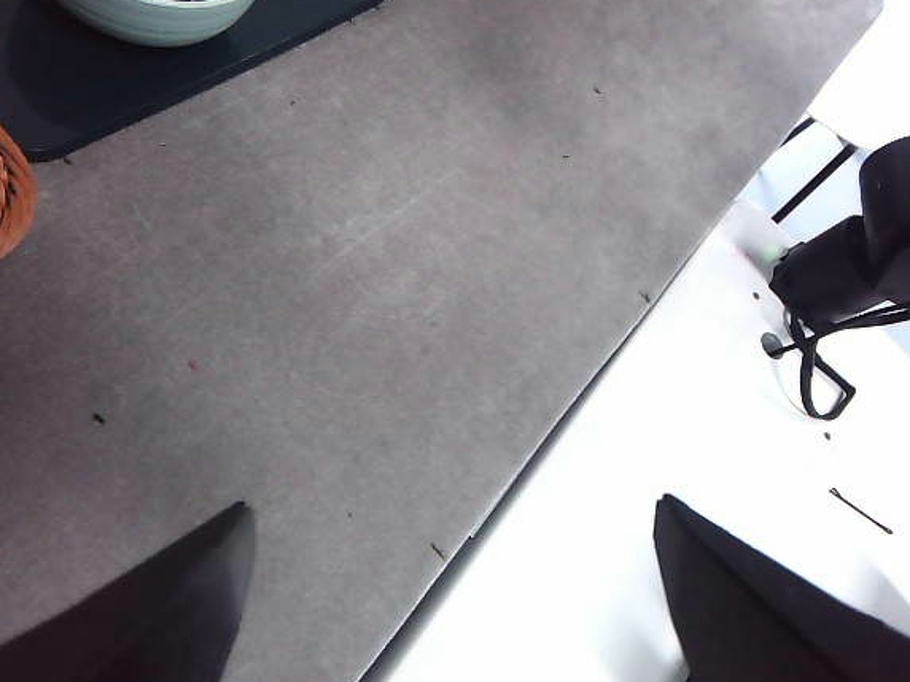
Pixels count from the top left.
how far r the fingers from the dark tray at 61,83 Close to 12.6 inches.
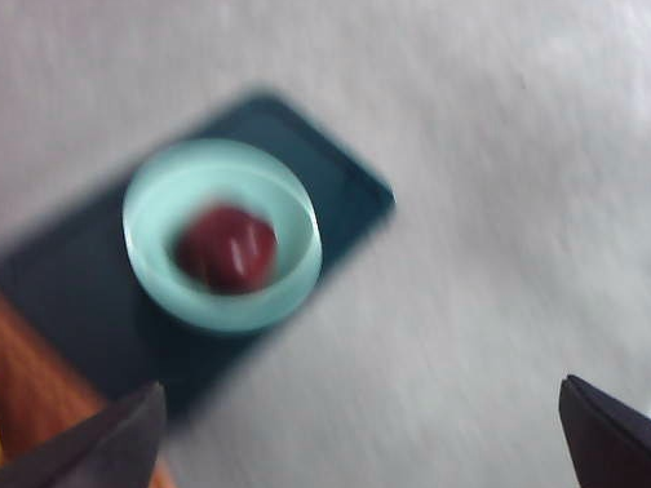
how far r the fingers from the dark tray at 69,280 Close to 13.1 inches.
